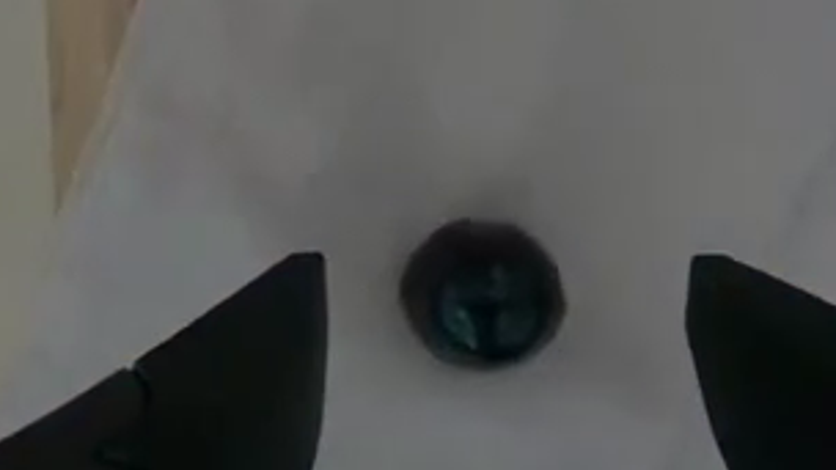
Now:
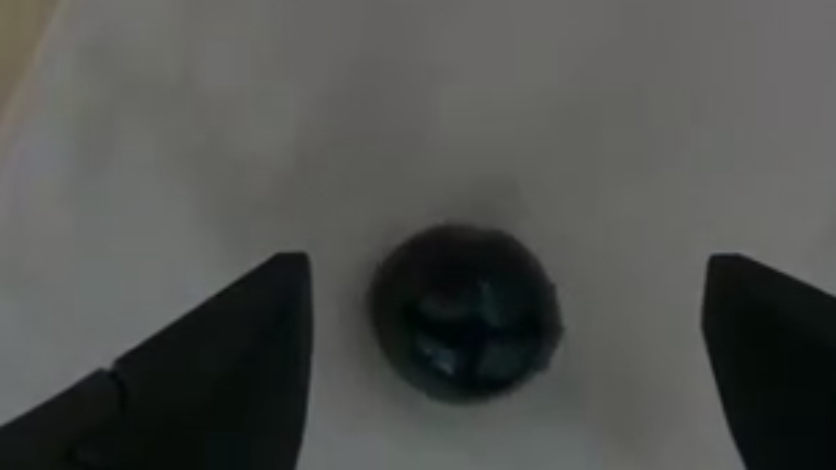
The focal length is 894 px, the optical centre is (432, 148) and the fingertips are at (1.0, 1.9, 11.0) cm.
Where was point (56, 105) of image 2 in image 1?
[125, 142]
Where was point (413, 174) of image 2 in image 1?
[430, 177]
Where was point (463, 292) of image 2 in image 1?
[478, 277]
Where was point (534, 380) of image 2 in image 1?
[545, 349]
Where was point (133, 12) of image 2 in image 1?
[184, 60]
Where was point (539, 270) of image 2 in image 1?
[544, 255]
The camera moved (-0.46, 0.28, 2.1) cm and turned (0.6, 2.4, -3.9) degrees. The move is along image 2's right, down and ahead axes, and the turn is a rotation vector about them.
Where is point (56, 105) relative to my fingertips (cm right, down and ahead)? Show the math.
Same point in image 1: (125, 142)
Lens distortion: small
With the camera's turn undone = (125, 142) rotated by (-0.6, -2.4, 3.9) degrees = (83, 129)
Shift in x = 83 − 56 = 27 px
Pixels from centre = 83 − 432 = -349 px
Depth = (focal length × move right − pixels from centre × move ahead) ÷ shift = (894 × (-0.46) − (-349) × 2.1) ÷ 27 = (-411.24 − (-732.9)) ÷ 27 = 321.66 ÷ 27 = 11.9 cm
Right of the camera = (x − centre x) × depth ÷ focal length = (56 − 432) × 11.9 ÷ 894 = -5.0 cm
Down from the camera = (y − centre y) × depth ÷ focal length = (105 − 148) × 11.9 ÷ 894 = -0.6 cm
From the fingertips = (right, down, depth) − fingertips = (-5.0, -0.6, 11.9) − (1.0, 1.9, 11.0) = (-6.0, -2.5, 0.9) cm
Between the fingers? no
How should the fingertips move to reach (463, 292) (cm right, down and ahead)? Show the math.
Same point in image 1: (478, 277)
Lens distortion: small
With the camera's turn undone = (478, 277) rotated by (-0.6, -2.4, 3.9) degrees = (431, 288)
Shift in x = 431 − 463 = -32 px
Pixels from centre = 431 − 432 = -1 px
Depth = (focal length × move right − pixels from centre × move ahead) ÷ shift = (894 × (-0.46) − (-1) × 2.1) ÷ (-32) = (-411.24 − (-2.1)) ÷ (-32) = -409.14 ÷ (-32) = 12.8 cm
Right of the camera = (x − centre x) × depth ÷ focal length = (463 − 432) × 12.8 ÷ 894 = 0.4 cm
Down from the camera = (y − centre y) × depth ÷ focal length = (292 − 148) × 12.8 ÷ 894 = 2.1 cm
From the fingertips = (right, down, depth) − fingertips = (0.4, 2.1, 12.8) − (1.0, 1.9, 11.0) = (-0.6, 0.2, 1.8) cm
Between the fingers? no
